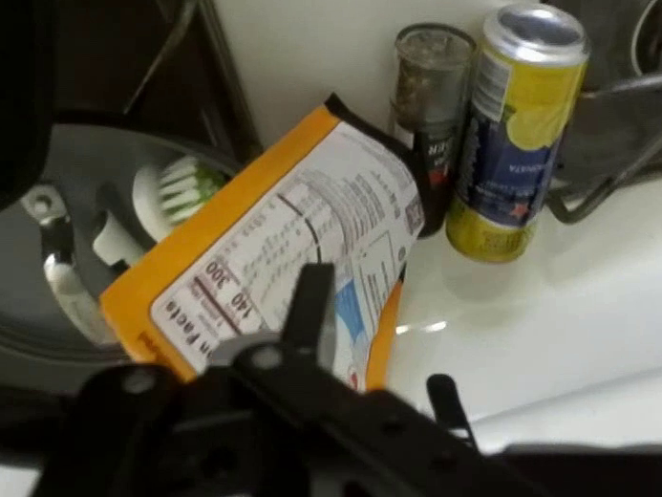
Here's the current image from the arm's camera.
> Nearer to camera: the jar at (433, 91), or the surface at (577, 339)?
The jar at (433, 91).
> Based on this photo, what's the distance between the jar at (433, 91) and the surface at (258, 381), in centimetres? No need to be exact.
About 27cm.
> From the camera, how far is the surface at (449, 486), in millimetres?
About 80mm.
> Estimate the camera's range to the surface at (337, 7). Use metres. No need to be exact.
About 0.35m.
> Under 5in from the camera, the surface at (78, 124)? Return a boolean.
False
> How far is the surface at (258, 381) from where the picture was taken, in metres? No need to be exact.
About 0.11m.
